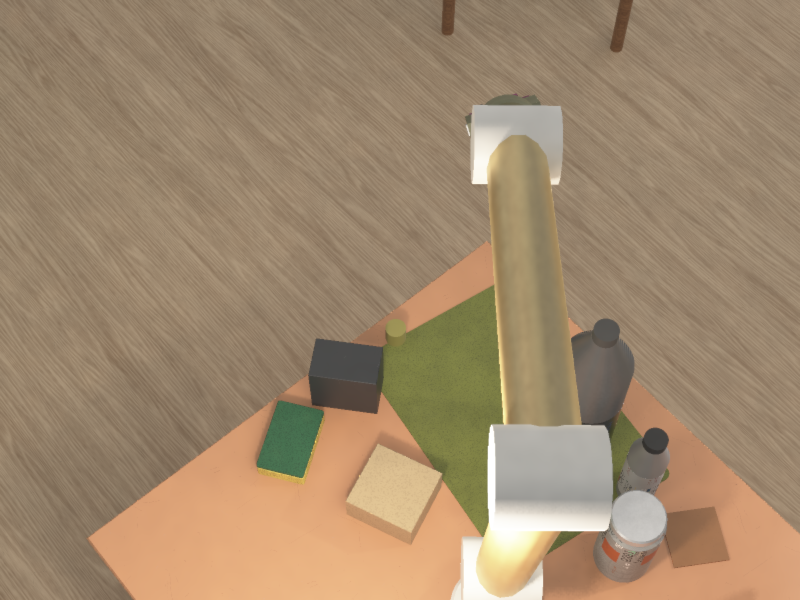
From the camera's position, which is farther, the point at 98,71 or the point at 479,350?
the point at 98,71

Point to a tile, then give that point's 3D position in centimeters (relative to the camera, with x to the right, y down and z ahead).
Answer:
[695, 537], at (38.0, 30.6, 165.8)

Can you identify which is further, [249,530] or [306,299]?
[306,299]

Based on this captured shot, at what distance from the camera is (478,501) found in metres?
1.684

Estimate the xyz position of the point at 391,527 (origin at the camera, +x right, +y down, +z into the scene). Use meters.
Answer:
(-0.011, 0.288, 1.633)

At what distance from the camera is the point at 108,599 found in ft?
7.361

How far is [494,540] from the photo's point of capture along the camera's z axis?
1.190 meters

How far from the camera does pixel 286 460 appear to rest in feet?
5.523

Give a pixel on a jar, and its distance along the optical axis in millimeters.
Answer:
(630,536), 1512 millimeters

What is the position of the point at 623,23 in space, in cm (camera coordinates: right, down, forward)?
(48.5, -60.0, 279.8)

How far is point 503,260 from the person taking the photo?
1159mm

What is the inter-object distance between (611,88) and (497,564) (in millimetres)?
1763

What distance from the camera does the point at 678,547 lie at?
65.01 inches

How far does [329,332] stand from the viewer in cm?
251.4

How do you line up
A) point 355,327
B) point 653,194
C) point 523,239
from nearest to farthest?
point 523,239, point 355,327, point 653,194

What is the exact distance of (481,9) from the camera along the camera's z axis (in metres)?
2.943

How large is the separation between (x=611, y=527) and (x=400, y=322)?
1.417 feet

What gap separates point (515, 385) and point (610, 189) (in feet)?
5.603

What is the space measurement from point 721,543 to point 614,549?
7.41 inches
